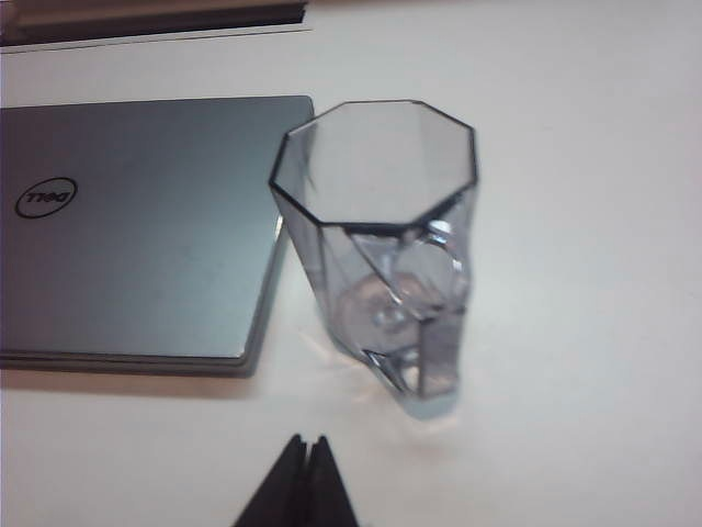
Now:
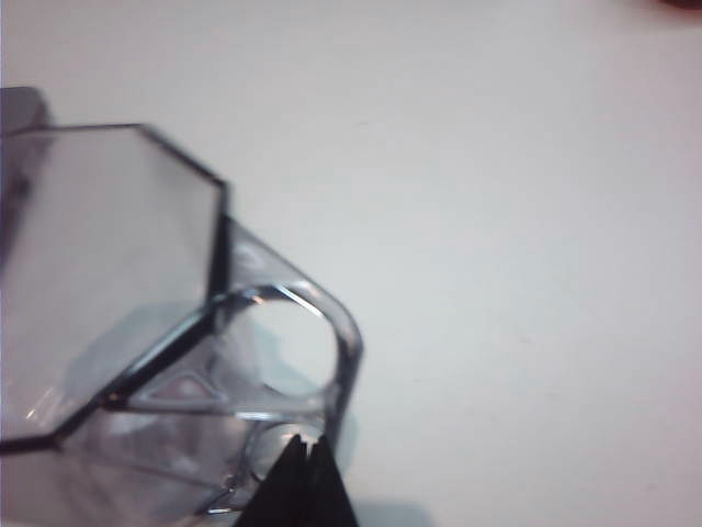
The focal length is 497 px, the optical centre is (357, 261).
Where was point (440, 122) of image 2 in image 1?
[624, 128]
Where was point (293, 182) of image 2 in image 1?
[498, 168]
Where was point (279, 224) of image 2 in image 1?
[488, 196]
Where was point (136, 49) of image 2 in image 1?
[373, 70]
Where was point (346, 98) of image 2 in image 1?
[540, 107]
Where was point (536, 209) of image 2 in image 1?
out of view
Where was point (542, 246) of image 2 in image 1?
out of view
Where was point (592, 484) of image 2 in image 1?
out of view
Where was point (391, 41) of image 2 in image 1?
[579, 64]
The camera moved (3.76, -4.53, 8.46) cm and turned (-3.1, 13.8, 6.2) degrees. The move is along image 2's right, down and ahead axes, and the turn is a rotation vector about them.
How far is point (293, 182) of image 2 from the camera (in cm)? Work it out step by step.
Same point in image 1: (498, 168)
Lens distortion: small
With the camera's turn undone = (498, 168) rotated by (3.1, -13.8, -6.2) degrees = (364, 136)
Disparity in x = 364 - 293 = 71 px
Pixels from centre = 364 - 357 = 7 px
Depth = (focal length * move right - pixels from centre * move ahead) / disparity = (497 * 3.76 - 7 * 8.46) / 71 = (1868.72 - 59.22) / 71 = 1809.5 / 71 = 25.5 cm
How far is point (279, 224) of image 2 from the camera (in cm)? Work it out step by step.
Same point in image 1: (488, 196)
Lens distortion: small
With the camera's turn undone = (488, 196) rotated by (3.1, -13.8, -6.2) degrees = (357, 164)
Disparity in x = 357 - 279 = 78 px
Pixels from centre = 357 - 357 = 0 px
Depth = (focal length * move right - pixels from centre * move ahead) / disparity = (497 * 3.76 - 0 * 8.46) / 78 = (1868.72 - 0) / 78 = 1868.72 / 78 = 24.0 cm
